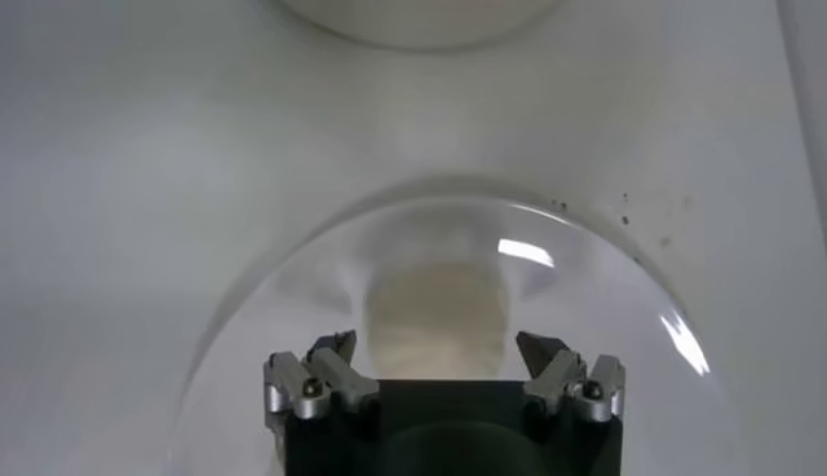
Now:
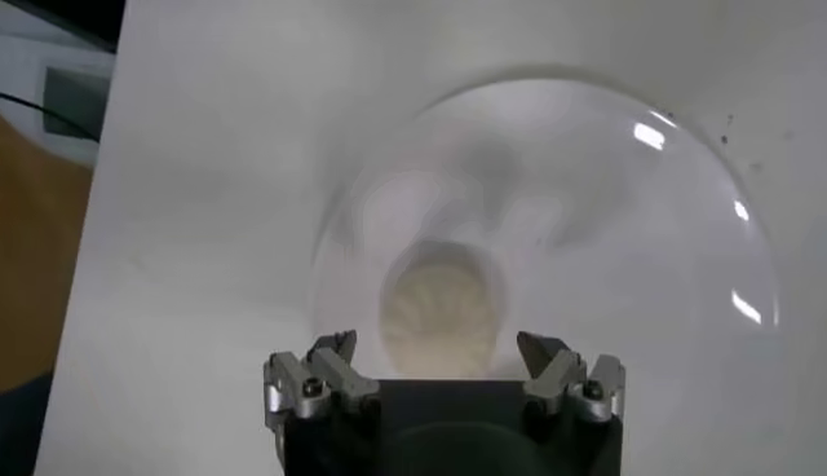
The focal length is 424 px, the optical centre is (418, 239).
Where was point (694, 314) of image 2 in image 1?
[643, 426]
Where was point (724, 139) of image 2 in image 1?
[625, 219]
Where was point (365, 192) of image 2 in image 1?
[224, 368]
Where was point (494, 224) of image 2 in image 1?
[392, 370]
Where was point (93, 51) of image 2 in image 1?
out of view
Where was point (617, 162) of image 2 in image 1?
[516, 270]
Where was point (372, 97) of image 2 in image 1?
[226, 247]
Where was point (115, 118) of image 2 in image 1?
out of view
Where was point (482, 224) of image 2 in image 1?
[378, 373]
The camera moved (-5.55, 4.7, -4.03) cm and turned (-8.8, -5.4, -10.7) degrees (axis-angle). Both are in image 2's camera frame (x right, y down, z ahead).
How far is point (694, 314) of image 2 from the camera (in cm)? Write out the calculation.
Same point in image 1: (643, 426)
Lens distortion: small
With the camera's turn undone = (643, 426) rotated by (8.8, 5.4, 10.7) degrees = (648, 401)
Parallax in y = 401 − 314 = 87 px
Pixels from centre = 401 − 239 = 162 px
Depth = (focal length × move down − pixels from centre × move ahead) / parallax = (424 × 4.7 − 162 × (-4.03)) / 87 = (1992.8 − (-652.86)) / 87 = 2645.66 / 87 = 30.4 cm
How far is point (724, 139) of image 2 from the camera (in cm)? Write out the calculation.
Same point in image 1: (625, 219)
Lens distortion: small
With the camera's turn undone = (625, 219) rotated by (8.8, 5.4, 10.7) degrees = (686, 196)
Parallax in y = 196 − 139 = 57 px
Pixels from centre = 196 − 239 = -43 px
Depth = (focal length × move down − pixels from centre × move ahead) / parallax = (424 × 4.7 − (-43) × (-4.03)) / 57 = (1992.8 − 173.29) / 57 = 1819.51 / 57 = 31.9 cm
